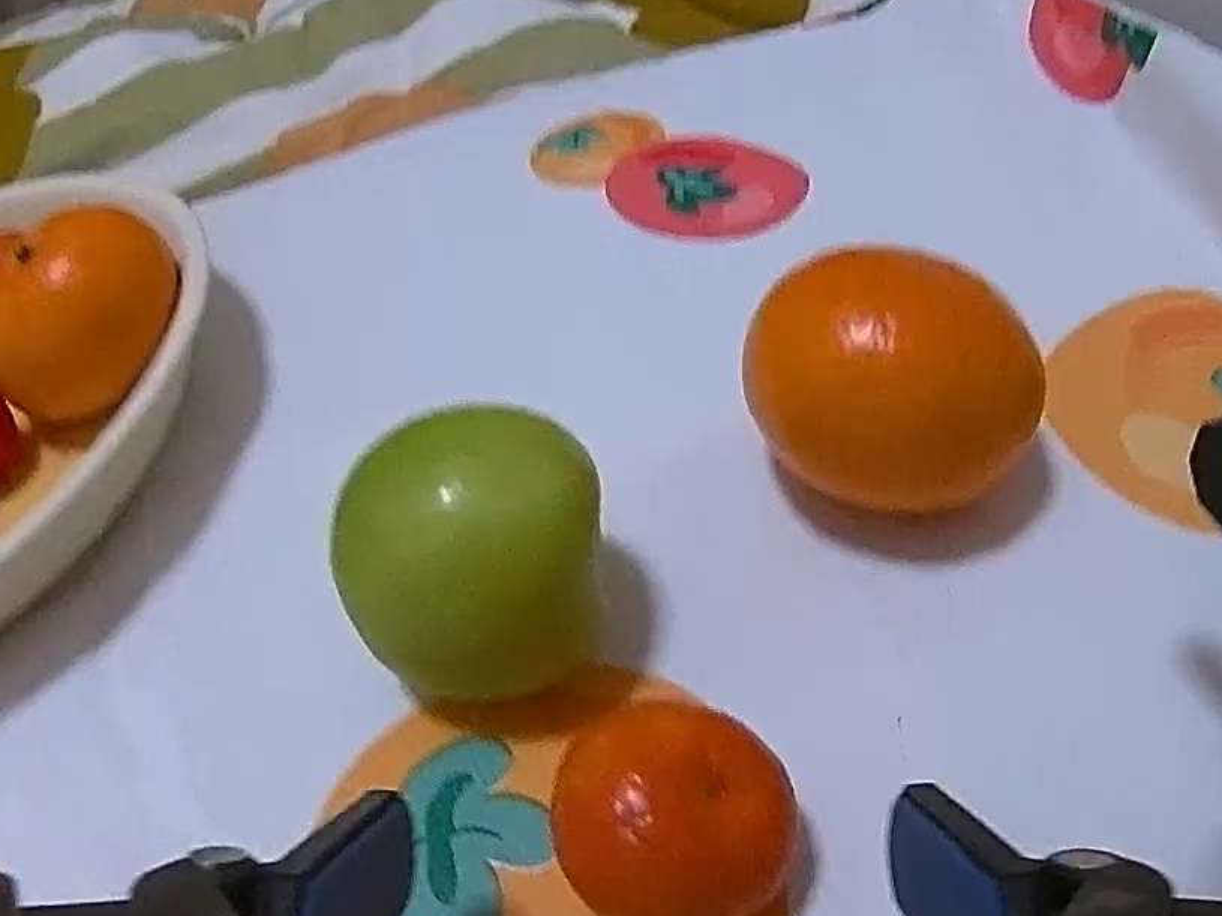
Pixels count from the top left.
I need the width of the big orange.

6cm wide.

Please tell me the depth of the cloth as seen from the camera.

That's 31cm.

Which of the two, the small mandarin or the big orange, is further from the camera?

The big orange is the more distant one.

